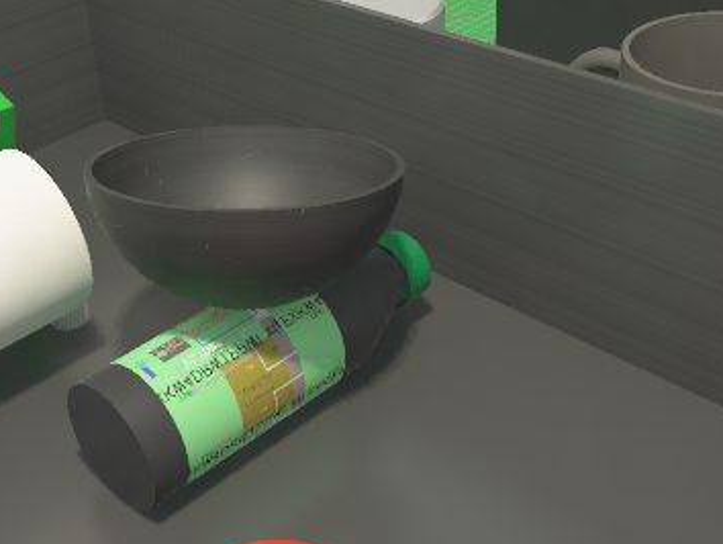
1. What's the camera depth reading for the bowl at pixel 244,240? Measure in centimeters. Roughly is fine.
36 centimetres
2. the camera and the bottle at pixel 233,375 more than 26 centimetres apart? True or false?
true
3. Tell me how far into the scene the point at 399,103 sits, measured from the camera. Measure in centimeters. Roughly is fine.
50 centimetres
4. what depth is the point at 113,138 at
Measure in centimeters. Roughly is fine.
66 centimetres
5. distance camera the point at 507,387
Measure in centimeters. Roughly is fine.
46 centimetres
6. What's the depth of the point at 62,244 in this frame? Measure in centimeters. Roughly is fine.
43 centimetres
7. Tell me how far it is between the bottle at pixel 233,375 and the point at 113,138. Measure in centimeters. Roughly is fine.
30 centimetres
